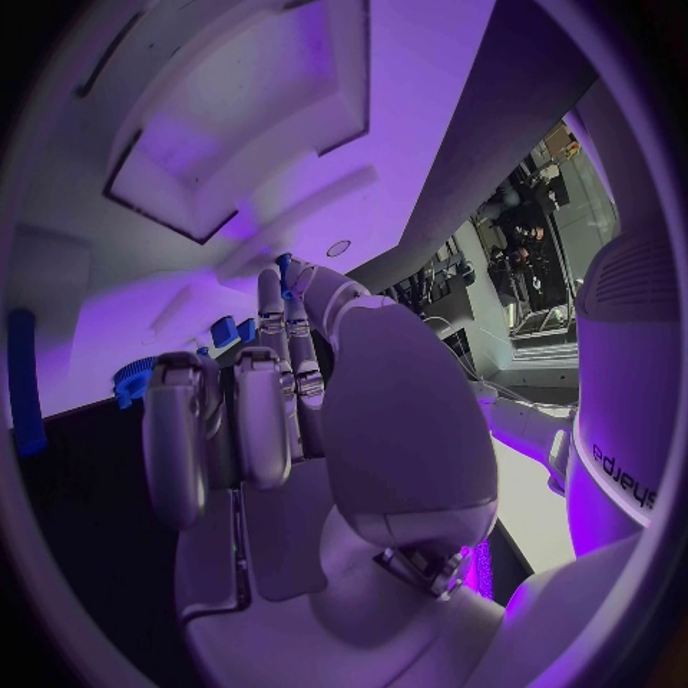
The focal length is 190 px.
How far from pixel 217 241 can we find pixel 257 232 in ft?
0.074

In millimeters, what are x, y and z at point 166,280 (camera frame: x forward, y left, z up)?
(81, 96, 28)

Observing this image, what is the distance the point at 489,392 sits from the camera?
0.384 metres

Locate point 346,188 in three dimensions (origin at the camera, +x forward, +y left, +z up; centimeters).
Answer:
(9.4, -0.4, 6.9)

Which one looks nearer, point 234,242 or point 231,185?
point 231,185

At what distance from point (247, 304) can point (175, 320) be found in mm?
64

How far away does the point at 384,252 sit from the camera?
0.263m

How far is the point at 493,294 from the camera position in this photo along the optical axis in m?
2.629

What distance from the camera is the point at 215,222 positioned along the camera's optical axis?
2.11 inches

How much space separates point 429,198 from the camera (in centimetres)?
15.9

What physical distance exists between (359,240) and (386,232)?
4.4 cm

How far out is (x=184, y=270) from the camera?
84 mm

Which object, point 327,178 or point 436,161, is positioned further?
point 436,161

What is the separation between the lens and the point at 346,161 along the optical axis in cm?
7.9

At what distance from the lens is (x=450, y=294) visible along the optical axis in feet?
4.562

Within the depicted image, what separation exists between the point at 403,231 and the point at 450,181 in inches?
3.19

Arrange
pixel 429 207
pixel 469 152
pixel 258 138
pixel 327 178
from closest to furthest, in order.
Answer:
1. pixel 258 138
2. pixel 327 178
3. pixel 469 152
4. pixel 429 207

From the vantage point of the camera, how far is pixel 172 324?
0.387 feet

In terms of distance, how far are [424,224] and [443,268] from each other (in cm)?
132.5

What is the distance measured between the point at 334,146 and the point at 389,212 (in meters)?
0.116

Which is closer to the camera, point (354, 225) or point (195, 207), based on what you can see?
point (195, 207)

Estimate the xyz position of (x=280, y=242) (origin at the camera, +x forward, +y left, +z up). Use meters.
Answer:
(0.109, 0.036, 0.049)

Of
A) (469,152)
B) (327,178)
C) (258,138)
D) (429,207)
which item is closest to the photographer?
(258,138)
